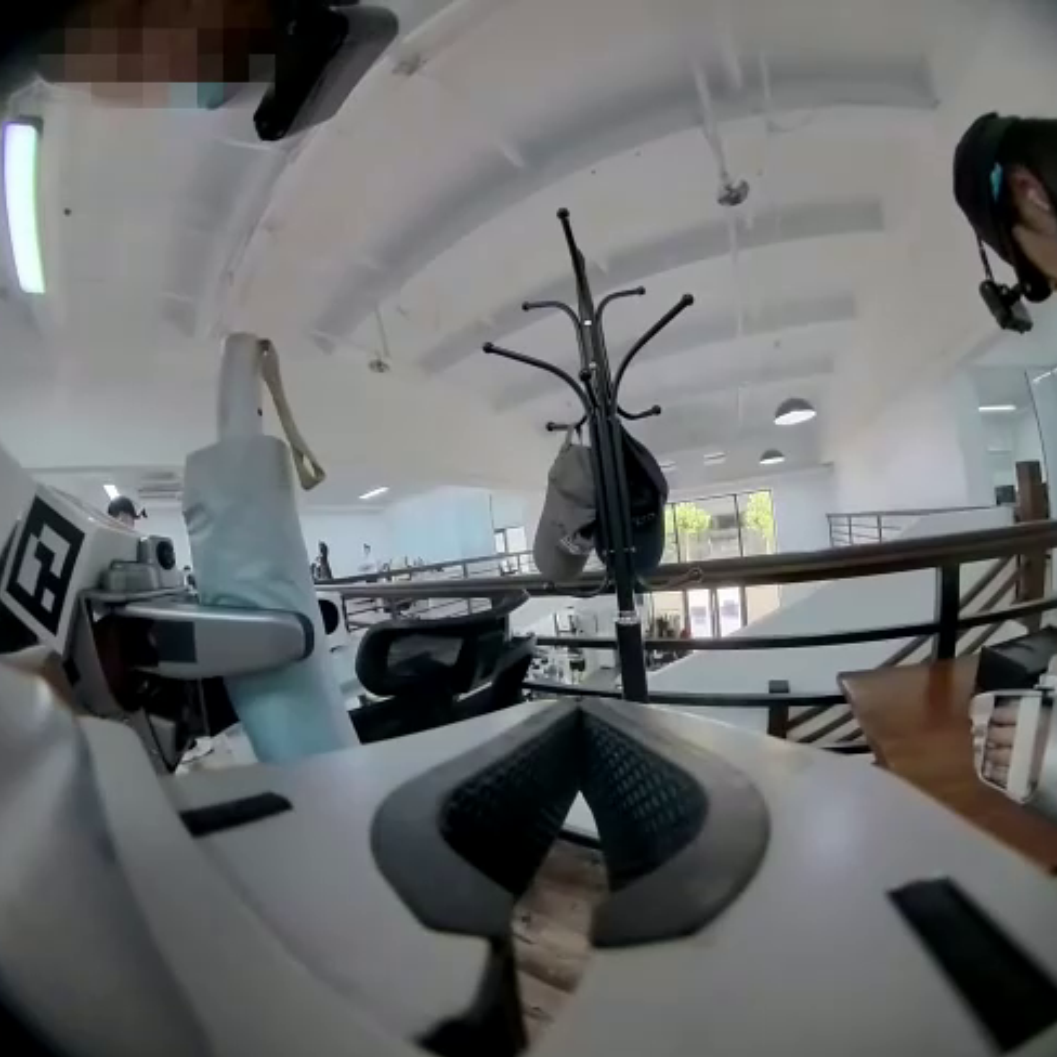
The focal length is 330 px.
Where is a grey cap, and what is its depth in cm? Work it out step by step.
Location: (562, 549)
Edges: (555, 578), (584, 447)
Size in pixels = sqrt((584 - 555)^2 + (578 - 447)^2) = 134 px
Physical size: about 24.1 cm
Depth = focal length * physical size / size in pixels = 330 * 24.1 / 134 = 59.4 cm
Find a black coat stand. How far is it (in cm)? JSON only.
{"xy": [596, 386], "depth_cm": 52.1}
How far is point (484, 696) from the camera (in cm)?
56.5
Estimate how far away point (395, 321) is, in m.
2.75
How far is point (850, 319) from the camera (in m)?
2.87
